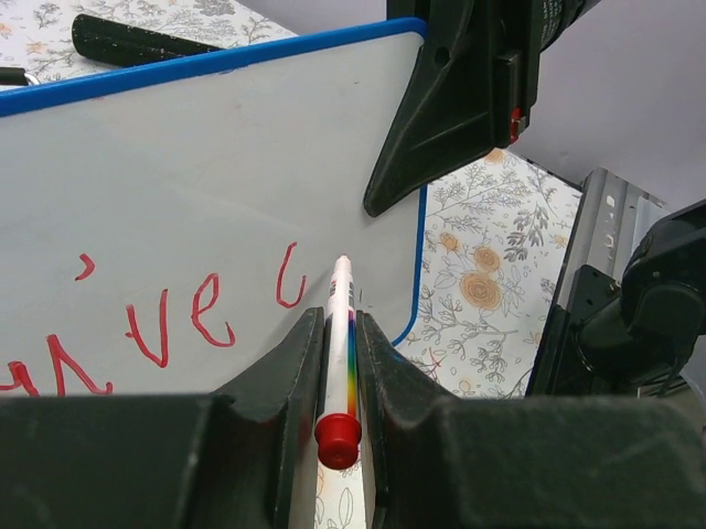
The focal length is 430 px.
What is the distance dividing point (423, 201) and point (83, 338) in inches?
7.44

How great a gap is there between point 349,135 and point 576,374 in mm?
279

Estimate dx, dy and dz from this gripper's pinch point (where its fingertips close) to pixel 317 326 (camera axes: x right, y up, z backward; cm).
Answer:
(-0.6, 0.1, 2.6)

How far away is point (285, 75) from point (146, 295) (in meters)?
0.100

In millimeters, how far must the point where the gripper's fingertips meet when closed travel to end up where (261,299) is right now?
70

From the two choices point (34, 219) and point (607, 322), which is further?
point (607, 322)

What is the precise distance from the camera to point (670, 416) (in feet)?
0.108

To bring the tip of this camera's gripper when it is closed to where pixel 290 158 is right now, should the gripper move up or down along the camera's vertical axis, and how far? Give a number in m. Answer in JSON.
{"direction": "up", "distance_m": 0.065}

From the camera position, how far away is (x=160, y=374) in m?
0.187

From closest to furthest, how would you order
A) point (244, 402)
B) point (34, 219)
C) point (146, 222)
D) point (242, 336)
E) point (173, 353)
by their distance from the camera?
point (244, 402) < point (34, 219) < point (146, 222) < point (173, 353) < point (242, 336)

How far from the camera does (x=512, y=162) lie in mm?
518

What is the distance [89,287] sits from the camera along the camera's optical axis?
0.150m

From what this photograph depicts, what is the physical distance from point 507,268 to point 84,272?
359 millimetres

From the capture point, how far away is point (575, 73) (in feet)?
1.630

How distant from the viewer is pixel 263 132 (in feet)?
0.551

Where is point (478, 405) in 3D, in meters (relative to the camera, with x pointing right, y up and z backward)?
(0.010, -0.011, -0.034)

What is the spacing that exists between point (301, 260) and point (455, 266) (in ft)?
0.712

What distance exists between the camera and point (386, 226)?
0.248 metres

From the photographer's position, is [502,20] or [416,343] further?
[416,343]

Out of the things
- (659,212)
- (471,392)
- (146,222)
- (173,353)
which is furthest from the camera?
(659,212)

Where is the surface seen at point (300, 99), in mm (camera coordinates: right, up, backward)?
(-17, 68, -173)

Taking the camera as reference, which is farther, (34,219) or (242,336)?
(242,336)

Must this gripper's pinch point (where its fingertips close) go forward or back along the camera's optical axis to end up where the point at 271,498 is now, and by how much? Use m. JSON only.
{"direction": "back", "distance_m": 0.092}

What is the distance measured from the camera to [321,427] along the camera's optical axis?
9.3cm

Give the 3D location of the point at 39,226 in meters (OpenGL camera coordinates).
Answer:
(-0.094, 0.013, -0.132)

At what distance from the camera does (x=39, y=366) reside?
0.150 m

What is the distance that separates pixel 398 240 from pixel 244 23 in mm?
447
